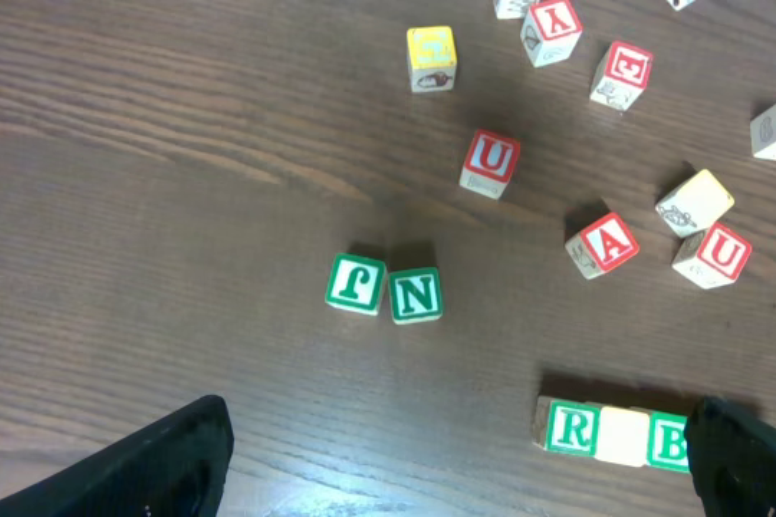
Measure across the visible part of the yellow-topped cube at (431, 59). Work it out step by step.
Physical size ≈ 3.1 cm
Endpoints: (408, 60), (455, 58)
Size in pixels = √((455 - 408)² + (60 - 58)²) = 47 px
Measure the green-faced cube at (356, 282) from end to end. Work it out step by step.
Physical size ≈ 3.2 cm
Endpoints: (350, 311), (362, 257)
Size in pixels = √((362 - 350)² + (311 - 257)²) = 55 px
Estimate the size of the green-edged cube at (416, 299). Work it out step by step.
Physical size ≈ 3.0 cm
Endpoints: (413, 271), (419, 322)
Size in pixels = √((419 - 413)² + (322 - 271)²) = 51 px
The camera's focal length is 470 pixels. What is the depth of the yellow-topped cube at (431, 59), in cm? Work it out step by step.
Depth = focal length · physical size / size in pixels = 470 · 3.1 / 47 = 31.0 cm
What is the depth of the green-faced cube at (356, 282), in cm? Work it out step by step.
Depth = focal length · physical size / size in pixels = 470 · 3.2 / 55 = 27.3 cm
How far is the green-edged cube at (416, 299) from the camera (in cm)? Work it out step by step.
Depth = focal length · physical size / size in pixels = 470 · 3.0 / 51 = 27.6 cm
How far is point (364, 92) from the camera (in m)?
0.33
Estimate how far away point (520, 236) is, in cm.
31.8
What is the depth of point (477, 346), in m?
0.30
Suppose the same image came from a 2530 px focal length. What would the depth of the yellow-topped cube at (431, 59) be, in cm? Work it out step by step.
Depth = focal length · physical size / size in pixels = 2530 · 3.1 / 47 = 166.9 cm
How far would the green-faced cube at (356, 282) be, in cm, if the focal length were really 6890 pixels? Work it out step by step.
Depth = focal length · physical size / size in pixels = 6890 · 3.2 / 55 = 400.9 cm
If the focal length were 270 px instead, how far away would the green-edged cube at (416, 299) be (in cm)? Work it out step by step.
Depth = focal length · physical size / size in pixels = 270 · 3.0 / 51 = 15.9 cm
